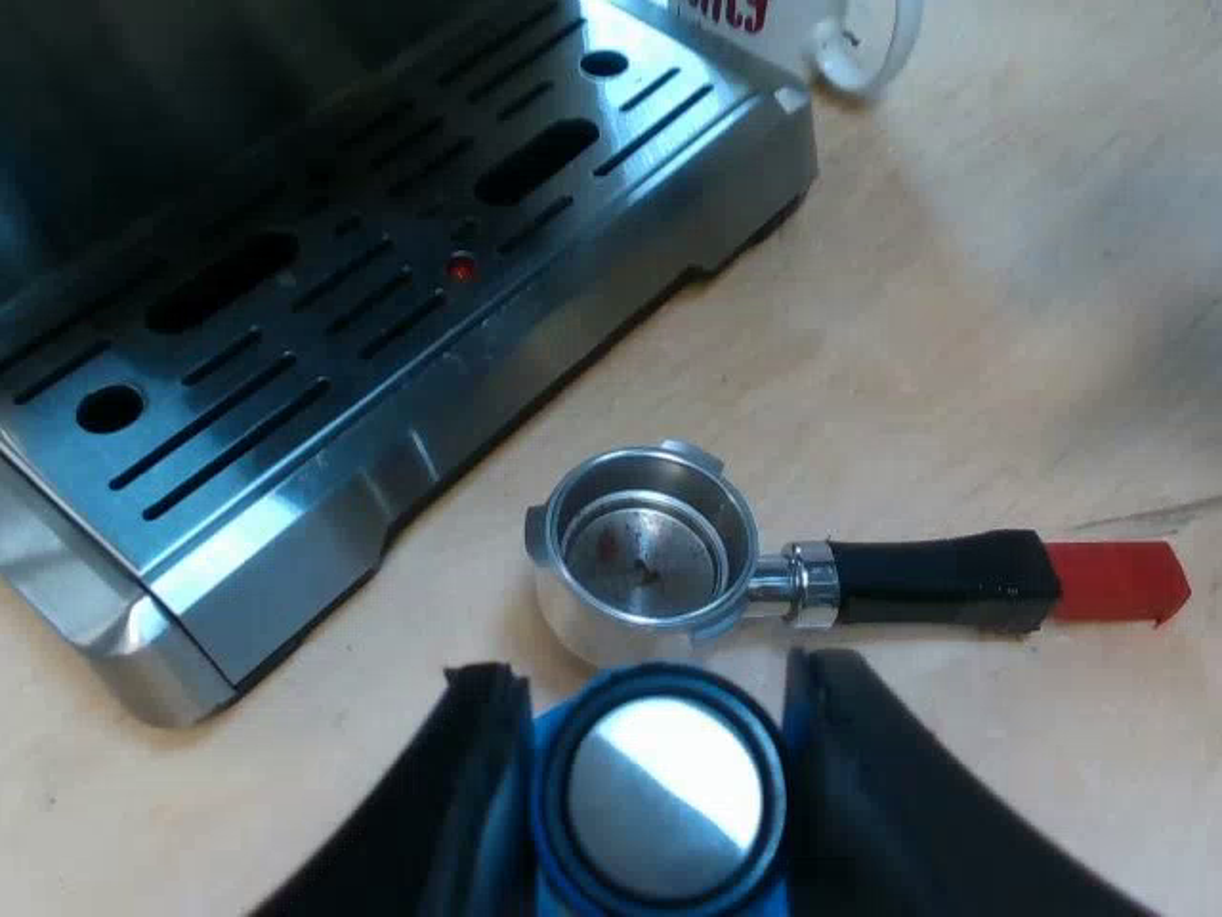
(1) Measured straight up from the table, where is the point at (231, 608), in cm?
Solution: About 4.3 centimetres.
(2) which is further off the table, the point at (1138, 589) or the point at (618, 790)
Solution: The point at (618, 790).
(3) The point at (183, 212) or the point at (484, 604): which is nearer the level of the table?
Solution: The point at (484, 604).
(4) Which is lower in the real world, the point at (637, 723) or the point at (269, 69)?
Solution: The point at (269, 69).
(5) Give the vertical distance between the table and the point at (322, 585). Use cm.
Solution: About 2.6 centimetres.
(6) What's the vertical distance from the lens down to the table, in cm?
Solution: About 33.2 centimetres.
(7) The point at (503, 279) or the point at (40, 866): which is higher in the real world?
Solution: The point at (503, 279).
